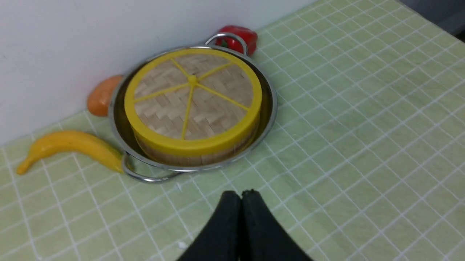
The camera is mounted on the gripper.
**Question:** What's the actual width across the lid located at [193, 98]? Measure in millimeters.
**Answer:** about 198 mm

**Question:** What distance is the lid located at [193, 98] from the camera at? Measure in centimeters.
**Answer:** about 47.3 cm

